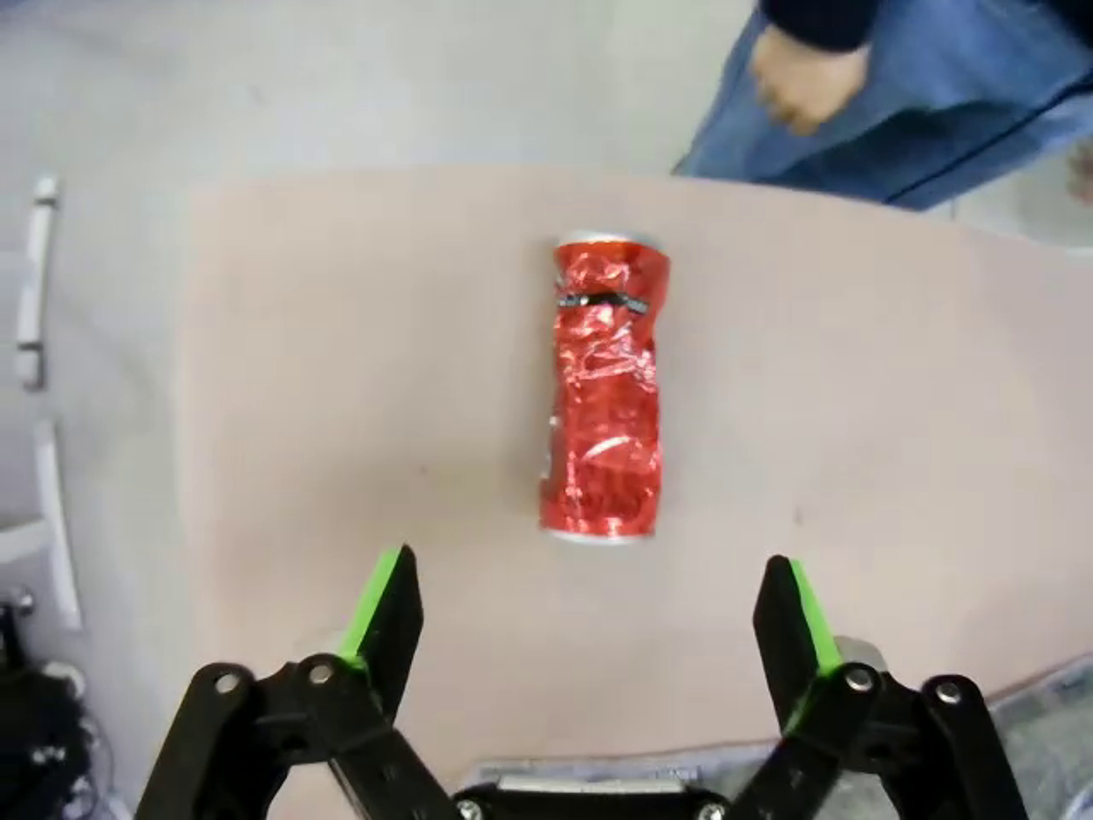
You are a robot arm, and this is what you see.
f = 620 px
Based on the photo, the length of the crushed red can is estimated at 13 centimeters.
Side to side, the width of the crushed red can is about 4 centimeters.
